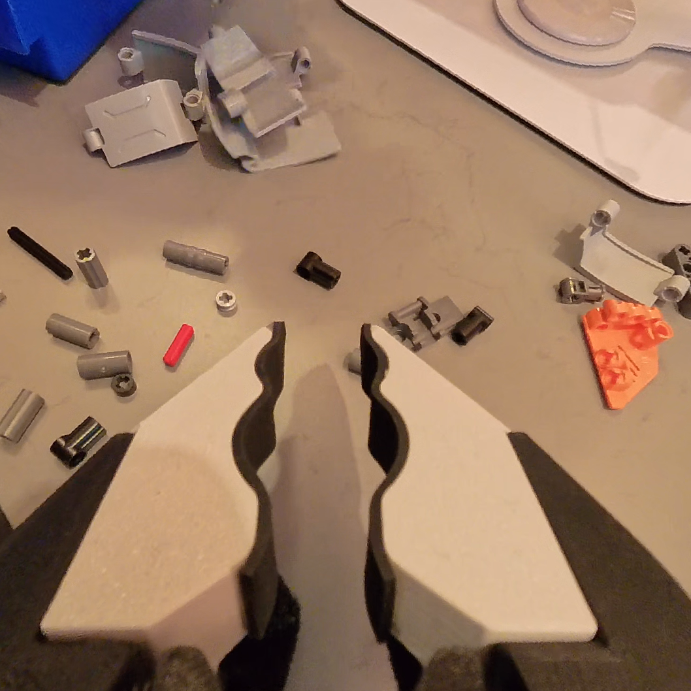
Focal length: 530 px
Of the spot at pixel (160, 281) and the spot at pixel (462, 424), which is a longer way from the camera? The spot at pixel (160, 281)
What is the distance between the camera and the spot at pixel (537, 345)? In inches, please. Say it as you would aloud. Eight inches
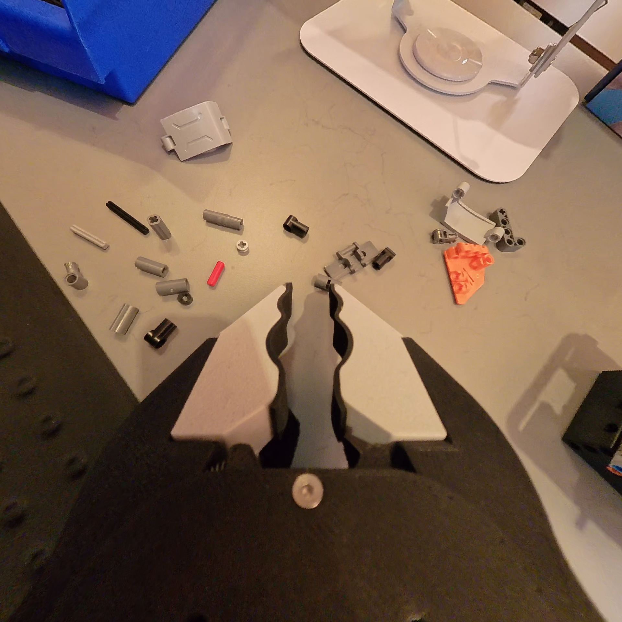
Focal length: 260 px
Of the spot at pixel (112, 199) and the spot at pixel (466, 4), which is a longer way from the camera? The spot at pixel (466, 4)
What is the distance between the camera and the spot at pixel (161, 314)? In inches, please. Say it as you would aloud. Six inches
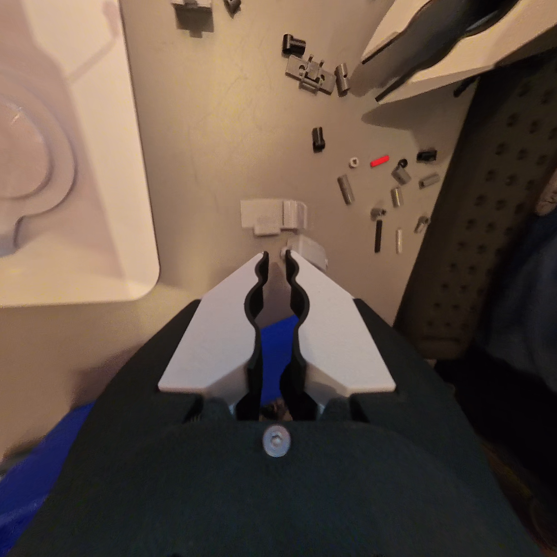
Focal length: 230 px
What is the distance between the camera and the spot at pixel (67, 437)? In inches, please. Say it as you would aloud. Seven inches
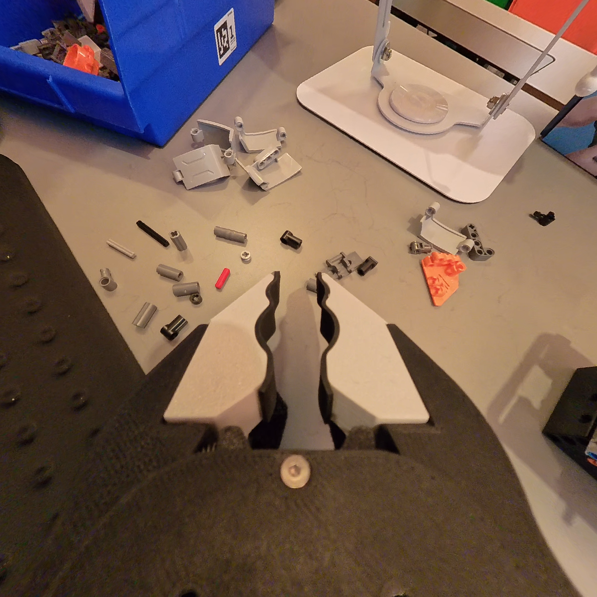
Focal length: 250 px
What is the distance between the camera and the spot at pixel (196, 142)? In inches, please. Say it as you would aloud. Nine inches
